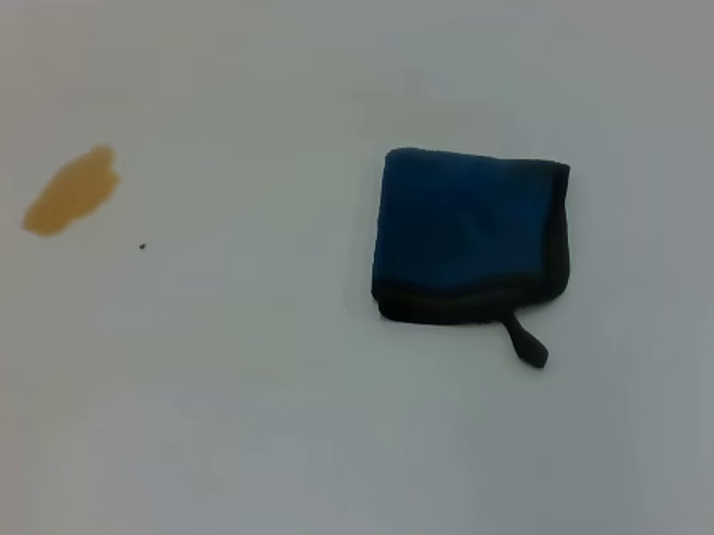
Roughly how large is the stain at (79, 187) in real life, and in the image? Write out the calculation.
Actual size ~ 7.5 cm
Endpoints: (35, 232), (114, 153)
Size in the image = sqrt((114 - 35)**2 + (232 - 153)**2) = 112 px
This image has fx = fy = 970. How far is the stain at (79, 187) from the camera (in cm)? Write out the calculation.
Distance = focal length * actual size / size in the image = 970 * 7.5 / 112 = 65.0 cm
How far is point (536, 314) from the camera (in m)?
0.569
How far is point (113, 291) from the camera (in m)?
0.587
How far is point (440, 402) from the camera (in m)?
0.541
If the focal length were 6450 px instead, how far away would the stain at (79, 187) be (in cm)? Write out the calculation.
Distance = focal length * actual size / size in the image = 6450 * 7.5 / 112 = 431.9 cm
